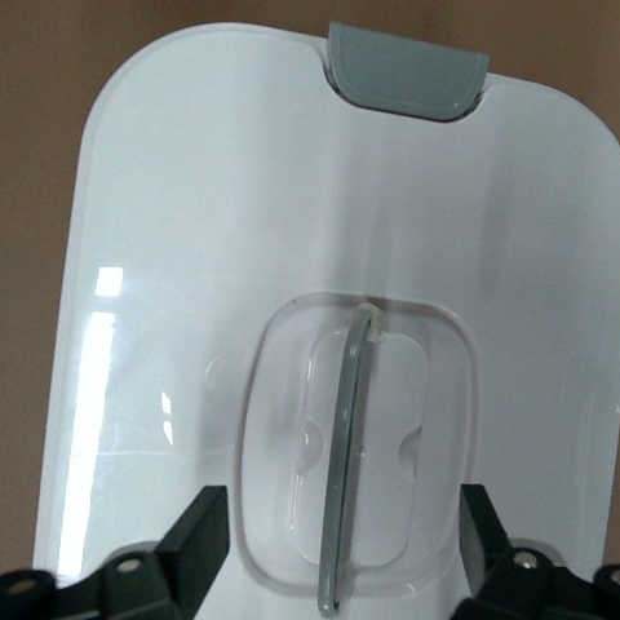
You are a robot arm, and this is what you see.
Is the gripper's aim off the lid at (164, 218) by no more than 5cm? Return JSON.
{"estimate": false}

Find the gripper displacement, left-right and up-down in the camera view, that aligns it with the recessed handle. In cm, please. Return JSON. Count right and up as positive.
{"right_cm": 0.1, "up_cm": 0.3}

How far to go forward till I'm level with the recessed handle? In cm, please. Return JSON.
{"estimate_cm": 4.0}

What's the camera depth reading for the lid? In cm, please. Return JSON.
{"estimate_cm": 18.1}

